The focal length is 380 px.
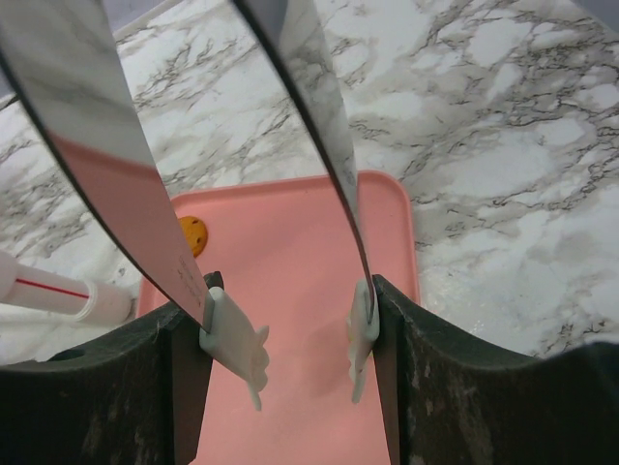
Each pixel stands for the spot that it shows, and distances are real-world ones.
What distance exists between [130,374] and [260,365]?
0.323 ft

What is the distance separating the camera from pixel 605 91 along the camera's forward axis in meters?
0.289

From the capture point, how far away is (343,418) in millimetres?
252

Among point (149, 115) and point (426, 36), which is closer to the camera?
point (426, 36)

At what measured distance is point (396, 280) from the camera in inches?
10.79

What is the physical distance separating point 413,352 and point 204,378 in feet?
0.223

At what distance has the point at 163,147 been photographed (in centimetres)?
37.5

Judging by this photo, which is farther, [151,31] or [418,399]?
[151,31]

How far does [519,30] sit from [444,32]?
0.063 meters

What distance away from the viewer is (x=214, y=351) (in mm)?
117

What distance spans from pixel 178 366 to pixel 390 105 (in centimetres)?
29.4

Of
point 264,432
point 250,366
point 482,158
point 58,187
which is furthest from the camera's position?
point 58,187

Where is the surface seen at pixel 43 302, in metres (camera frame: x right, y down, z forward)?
(-0.175, 0.044, 0.243)

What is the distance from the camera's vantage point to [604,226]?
25.7 cm

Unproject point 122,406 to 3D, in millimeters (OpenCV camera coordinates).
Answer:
(-35, 32, 70)

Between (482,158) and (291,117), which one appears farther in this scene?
(291,117)

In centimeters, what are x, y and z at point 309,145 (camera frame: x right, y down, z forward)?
(-0.2, -7.9, 33.5)

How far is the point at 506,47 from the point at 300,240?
242 mm

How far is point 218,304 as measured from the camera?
118 mm

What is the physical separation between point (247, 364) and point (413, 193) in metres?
0.201

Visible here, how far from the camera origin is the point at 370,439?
244 mm

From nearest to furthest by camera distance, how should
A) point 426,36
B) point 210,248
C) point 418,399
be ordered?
point 418,399 < point 210,248 < point 426,36

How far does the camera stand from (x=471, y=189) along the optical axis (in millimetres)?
288
